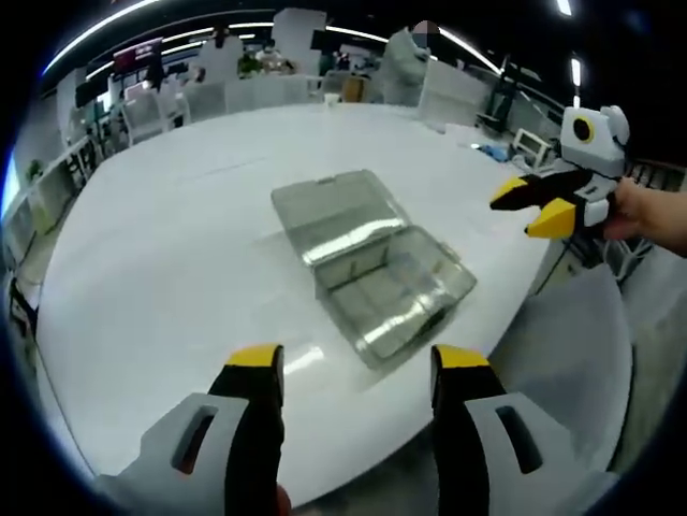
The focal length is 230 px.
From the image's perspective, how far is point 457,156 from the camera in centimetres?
72.2

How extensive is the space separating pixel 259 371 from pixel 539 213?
0.816 metres

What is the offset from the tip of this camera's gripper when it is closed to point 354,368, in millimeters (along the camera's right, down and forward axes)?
(4, 69, 86)

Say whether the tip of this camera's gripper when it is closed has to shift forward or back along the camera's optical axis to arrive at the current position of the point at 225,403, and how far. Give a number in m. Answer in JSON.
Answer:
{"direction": "back", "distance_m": 0.073}

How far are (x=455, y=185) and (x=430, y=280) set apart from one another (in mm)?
348

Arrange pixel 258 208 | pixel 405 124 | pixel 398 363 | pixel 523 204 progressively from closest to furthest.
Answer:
pixel 523 204, pixel 398 363, pixel 258 208, pixel 405 124

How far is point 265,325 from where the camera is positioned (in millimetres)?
227

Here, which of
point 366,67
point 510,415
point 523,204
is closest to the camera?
point 510,415

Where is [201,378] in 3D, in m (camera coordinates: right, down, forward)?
(-0.156, 0.132, 0.168)

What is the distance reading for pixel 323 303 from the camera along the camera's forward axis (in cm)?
25.3

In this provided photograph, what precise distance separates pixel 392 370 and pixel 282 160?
0.480 metres

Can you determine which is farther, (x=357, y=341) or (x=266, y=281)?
(x=266, y=281)

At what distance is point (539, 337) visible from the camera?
220mm

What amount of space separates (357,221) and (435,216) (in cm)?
19.1

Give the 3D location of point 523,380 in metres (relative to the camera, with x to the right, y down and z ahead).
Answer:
(0.200, 0.153, 0.179)

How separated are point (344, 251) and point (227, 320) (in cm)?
16.1

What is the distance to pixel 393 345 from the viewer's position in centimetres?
23.2

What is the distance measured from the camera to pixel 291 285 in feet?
0.880

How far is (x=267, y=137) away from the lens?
0.598 metres

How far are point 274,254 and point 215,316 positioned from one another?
117 millimetres

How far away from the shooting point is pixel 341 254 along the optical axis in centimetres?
25.3

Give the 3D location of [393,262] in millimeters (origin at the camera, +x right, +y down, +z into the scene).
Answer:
(56, 18, 314)

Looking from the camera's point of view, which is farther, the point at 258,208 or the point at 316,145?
the point at 316,145

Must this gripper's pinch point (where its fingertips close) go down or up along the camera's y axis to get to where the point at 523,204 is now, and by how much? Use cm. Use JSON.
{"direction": "up", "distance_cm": 9.3}

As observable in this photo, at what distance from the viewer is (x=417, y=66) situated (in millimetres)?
1146

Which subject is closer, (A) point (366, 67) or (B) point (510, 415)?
(B) point (510, 415)

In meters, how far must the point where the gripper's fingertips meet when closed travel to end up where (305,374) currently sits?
0.112
